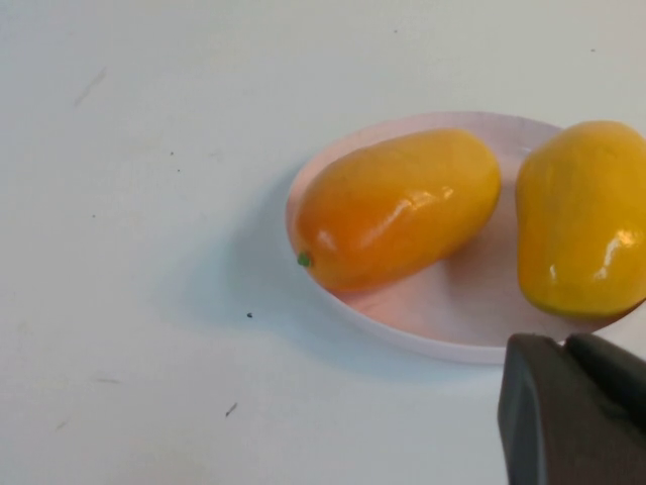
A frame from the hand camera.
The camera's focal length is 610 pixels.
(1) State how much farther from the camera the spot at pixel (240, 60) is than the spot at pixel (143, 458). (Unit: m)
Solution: roughly 0.254 m
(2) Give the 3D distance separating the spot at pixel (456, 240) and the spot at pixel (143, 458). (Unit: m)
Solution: roughly 0.162 m
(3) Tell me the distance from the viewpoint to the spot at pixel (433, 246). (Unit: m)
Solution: roughly 0.270 m
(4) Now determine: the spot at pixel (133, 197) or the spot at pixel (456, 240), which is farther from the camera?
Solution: the spot at pixel (133, 197)
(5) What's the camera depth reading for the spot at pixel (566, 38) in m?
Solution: roughly 0.476 m
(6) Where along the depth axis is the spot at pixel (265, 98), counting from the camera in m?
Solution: roughly 0.448 m
